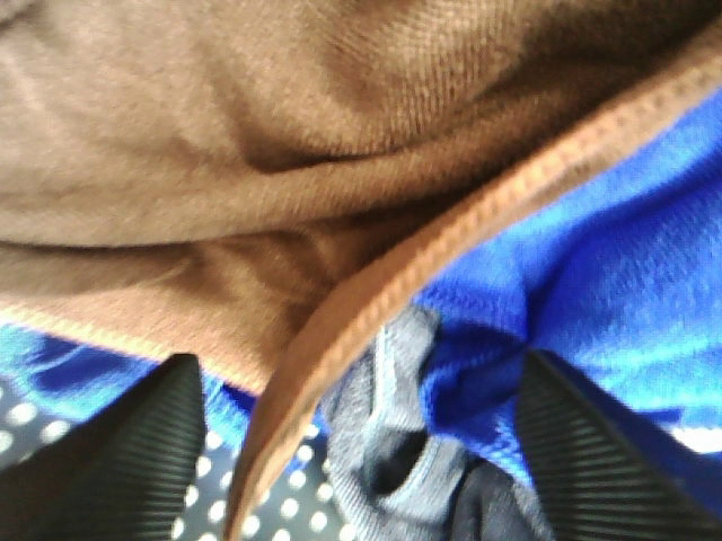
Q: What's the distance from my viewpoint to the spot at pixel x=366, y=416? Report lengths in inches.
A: About 6.9 inches
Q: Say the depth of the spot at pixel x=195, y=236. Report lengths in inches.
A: About 5.1 inches
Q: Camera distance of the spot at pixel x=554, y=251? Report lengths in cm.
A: About 14.1 centimetres
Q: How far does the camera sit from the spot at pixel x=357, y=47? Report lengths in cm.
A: About 10.2 centimetres
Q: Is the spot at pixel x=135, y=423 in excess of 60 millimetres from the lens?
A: Yep
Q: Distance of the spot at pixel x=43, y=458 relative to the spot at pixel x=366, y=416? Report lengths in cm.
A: About 11.2 centimetres
